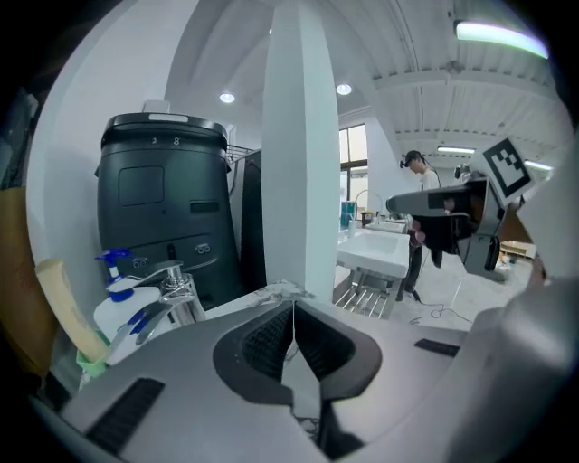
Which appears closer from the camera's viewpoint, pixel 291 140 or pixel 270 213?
pixel 291 140

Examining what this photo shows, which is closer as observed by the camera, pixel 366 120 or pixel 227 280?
pixel 227 280

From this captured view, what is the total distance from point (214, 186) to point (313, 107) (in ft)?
1.518

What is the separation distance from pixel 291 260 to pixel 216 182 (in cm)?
43.7

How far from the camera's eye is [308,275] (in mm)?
431

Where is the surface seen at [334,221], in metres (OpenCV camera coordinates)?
(0.163, -0.044, 0.498)

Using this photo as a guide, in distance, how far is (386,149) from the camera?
363.0 cm

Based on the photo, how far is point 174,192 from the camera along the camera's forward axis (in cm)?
37.6

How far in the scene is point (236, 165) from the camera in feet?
2.754

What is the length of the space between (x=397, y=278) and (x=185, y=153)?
89.4cm

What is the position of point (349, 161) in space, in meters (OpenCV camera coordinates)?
(2.312, -2.829, 4.789)

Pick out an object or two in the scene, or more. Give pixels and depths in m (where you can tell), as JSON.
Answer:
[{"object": "chrome faucet", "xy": [172, 290]}, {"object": "white column", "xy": [301, 153], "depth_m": 0.356}, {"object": "dark bin", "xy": [166, 209], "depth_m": 0.366}, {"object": "cream handle", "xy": [68, 304]}]

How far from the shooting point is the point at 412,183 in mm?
3315

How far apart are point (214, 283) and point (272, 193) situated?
439mm

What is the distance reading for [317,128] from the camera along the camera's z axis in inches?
14.35

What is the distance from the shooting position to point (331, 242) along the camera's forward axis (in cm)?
50.6

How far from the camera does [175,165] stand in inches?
14.31
